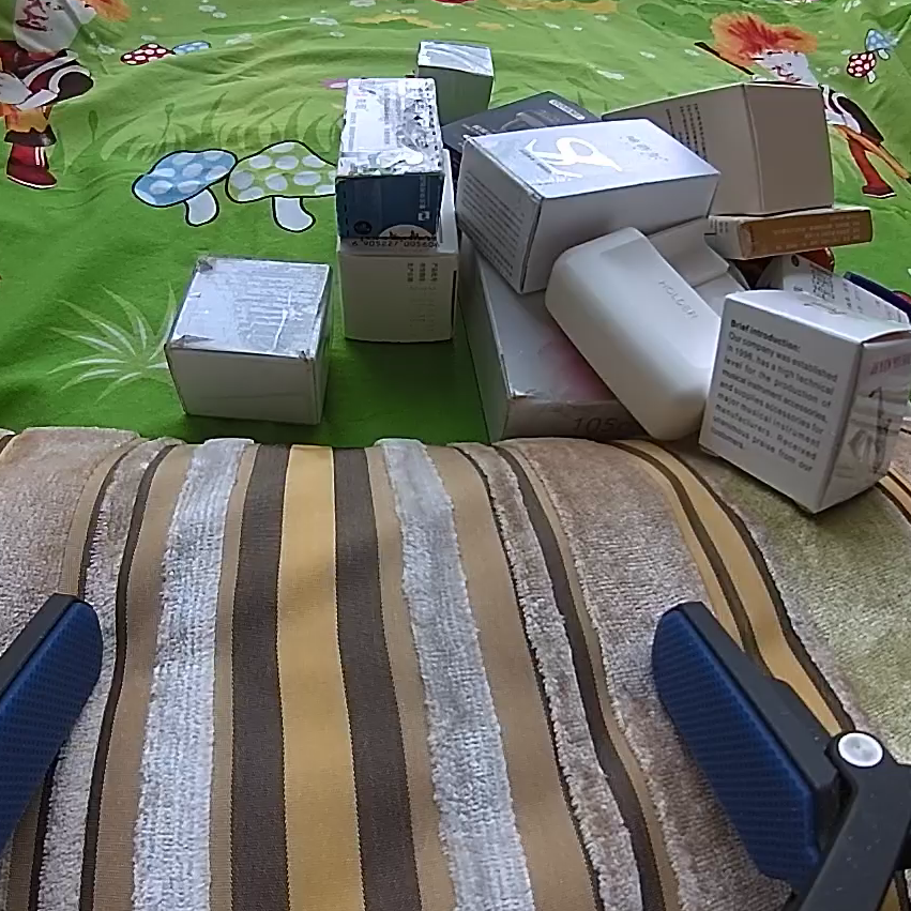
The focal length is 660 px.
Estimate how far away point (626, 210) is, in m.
0.191
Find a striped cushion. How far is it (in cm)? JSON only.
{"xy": [374, 789], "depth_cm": 8.3}
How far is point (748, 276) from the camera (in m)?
0.220
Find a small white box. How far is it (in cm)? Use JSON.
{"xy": [242, 350], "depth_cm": 18.5}
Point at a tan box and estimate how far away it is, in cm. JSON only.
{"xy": [760, 133], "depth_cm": 19.5}
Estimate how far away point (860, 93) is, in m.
0.415
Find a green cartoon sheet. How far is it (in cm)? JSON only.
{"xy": [106, 70], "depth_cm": 37.3}
